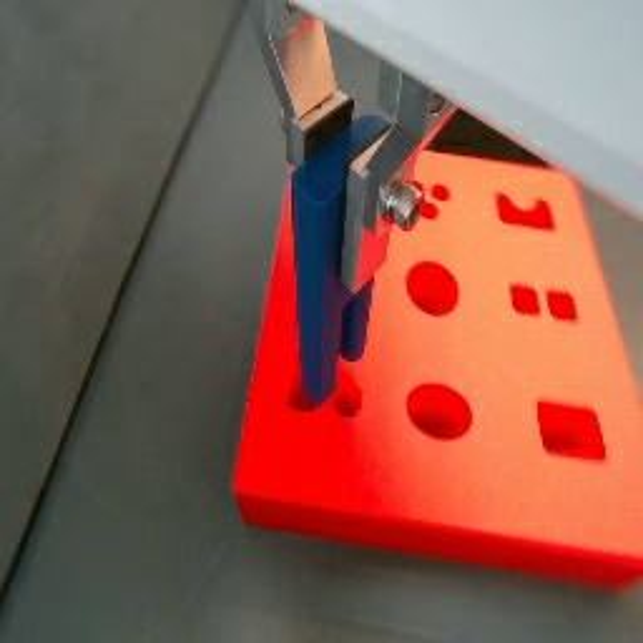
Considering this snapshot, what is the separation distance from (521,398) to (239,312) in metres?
0.20

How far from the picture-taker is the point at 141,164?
348 mm

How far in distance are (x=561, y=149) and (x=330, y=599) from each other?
0.708 feet

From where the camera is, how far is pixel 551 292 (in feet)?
0.88

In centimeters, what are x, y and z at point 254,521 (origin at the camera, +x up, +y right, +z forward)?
(-8.8, -3.5, 23.3)

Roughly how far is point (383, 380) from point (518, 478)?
8.1cm

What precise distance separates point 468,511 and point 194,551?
0.16 m

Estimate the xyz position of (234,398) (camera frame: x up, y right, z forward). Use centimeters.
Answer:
(-3.9, -5.6, 27.9)

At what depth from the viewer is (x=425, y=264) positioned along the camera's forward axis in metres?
0.28

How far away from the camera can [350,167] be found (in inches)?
4.51

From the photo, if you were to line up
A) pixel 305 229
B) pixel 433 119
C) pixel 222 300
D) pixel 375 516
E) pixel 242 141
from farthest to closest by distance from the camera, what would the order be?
pixel 242 141 → pixel 222 300 → pixel 375 516 → pixel 305 229 → pixel 433 119

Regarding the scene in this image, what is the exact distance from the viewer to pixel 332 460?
21.0cm

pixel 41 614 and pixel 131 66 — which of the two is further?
pixel 131 66

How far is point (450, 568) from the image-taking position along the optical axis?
9.19 inches

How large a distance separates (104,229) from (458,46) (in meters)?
0.31

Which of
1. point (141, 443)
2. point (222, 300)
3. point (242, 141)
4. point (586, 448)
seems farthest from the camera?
point (242, 141)

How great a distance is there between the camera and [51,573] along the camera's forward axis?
0.23 m

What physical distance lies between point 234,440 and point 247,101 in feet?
0.99

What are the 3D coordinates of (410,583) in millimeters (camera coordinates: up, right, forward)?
(-114, 57, 230)

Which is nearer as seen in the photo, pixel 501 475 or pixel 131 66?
pixel 501 475

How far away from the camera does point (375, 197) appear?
0.11m

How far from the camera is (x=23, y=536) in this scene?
229mm

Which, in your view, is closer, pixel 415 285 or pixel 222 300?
pixel 415 285
